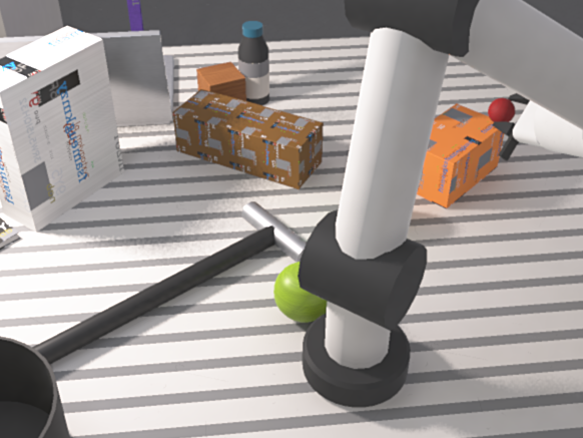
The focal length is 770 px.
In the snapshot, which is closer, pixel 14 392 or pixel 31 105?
pixel 14 392

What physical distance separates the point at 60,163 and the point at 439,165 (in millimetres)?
475

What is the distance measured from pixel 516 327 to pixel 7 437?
1.756 feet

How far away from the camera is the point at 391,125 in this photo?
2.004 feet

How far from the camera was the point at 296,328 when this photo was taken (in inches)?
33.00

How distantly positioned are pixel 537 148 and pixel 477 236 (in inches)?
9.02

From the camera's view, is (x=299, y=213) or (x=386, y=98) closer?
(x=386, y=98)

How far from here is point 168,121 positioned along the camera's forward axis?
45.35 inches

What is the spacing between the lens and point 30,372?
28.16 inches

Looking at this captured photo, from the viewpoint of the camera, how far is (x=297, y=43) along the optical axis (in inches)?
53.69

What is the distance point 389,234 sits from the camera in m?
0.658

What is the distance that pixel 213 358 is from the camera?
80.5 cm

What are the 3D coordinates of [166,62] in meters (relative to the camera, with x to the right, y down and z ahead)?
(-0.210, -0.263, 1.282)

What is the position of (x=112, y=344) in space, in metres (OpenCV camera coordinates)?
(-0.192, 0.134, 0.819)

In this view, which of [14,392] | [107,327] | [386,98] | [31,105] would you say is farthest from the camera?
[31,105]

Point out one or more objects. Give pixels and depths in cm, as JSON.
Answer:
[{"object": "ball", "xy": [501, 110], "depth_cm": 91.3}, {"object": "bottle", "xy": [254, 63], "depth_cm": 114.7}, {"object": "box", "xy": [458, 154], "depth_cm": 96.9}]

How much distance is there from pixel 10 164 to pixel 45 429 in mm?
390

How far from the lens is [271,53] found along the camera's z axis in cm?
133.4
